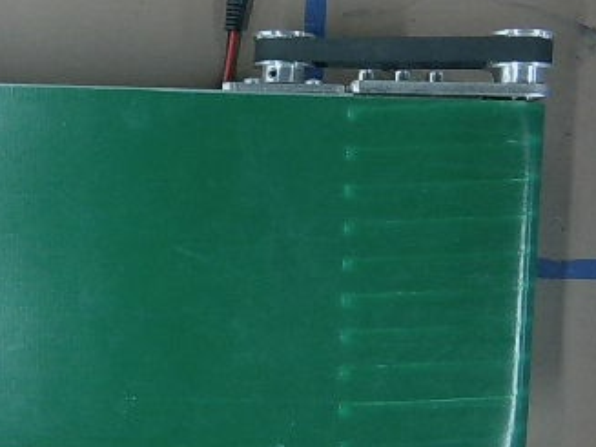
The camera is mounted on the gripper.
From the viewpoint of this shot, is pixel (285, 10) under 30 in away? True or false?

True.

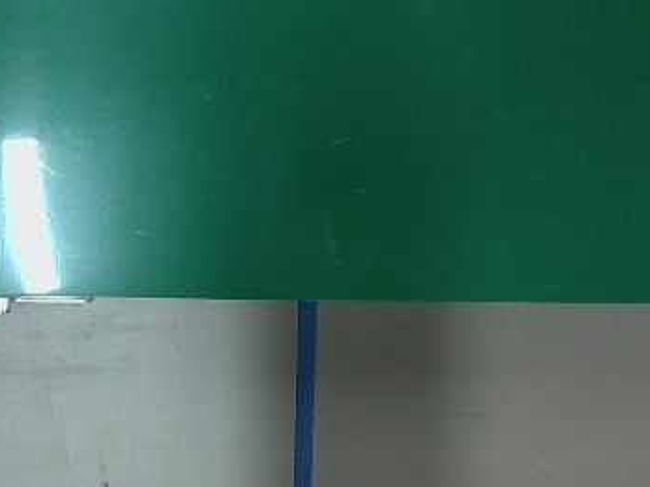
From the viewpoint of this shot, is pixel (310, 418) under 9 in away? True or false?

False.

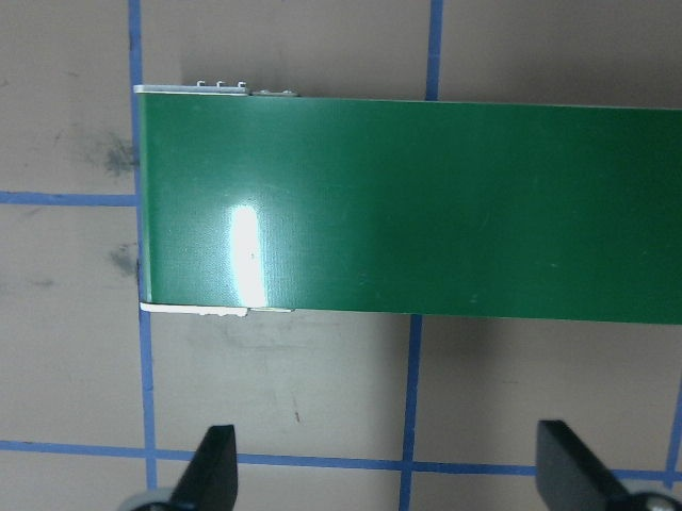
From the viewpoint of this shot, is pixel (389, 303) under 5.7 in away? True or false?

False.

